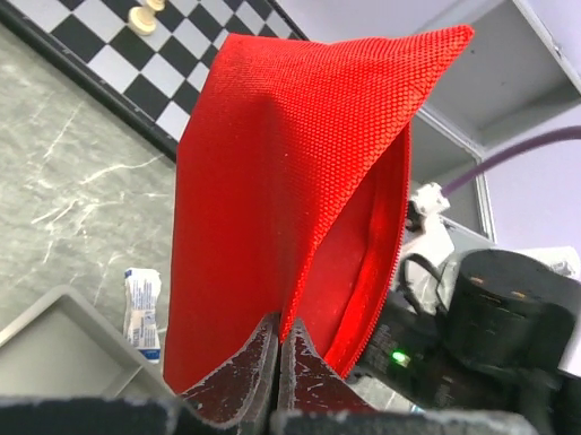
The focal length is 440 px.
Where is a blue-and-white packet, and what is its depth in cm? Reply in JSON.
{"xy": [142, 283], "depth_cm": 39.1}
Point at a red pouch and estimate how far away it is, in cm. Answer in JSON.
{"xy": [294, 153], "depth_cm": 12.0}
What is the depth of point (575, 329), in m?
0.222
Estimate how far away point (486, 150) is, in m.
0.709
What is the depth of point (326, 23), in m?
0.636
